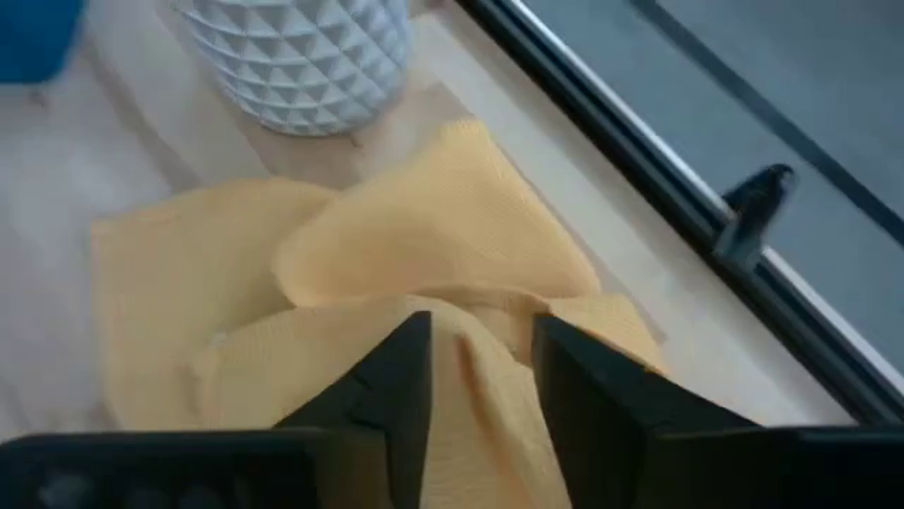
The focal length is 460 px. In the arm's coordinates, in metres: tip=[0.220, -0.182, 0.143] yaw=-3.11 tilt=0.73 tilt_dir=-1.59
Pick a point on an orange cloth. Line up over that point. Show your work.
Orange cloth: pixel (233, 334)
Going straight down, the gripper lands at: (455, 384)
Offset right in the image: about -0.116 m
Offset up in the image: about 0.022 m
Image right, in the arm's axes = (cos(yaw), sin(yaw)) = (cos(-3.11), sin(-3.11)) = (-1.000, -0.032)
Image up, in the arm's axes = (-sin(yaw), cos(yaw)) = (0.032, -1.000)
Move = offset right * image right + offset up * image up = -0.116 * (-1.000, -0.032) + 0.022 * (0.032, -1.000) = (0.117, -0.018) m
Goal = tip + move = (0.220, -0.182) + (0.117, -0.018) = (0.337, -0.200) m
Length of the move = sqrt(0.117^2 + (-0.018)^2) = 0.118 m
Already lined up (within 0.02 m)? 0.118 >= 0.02, so no
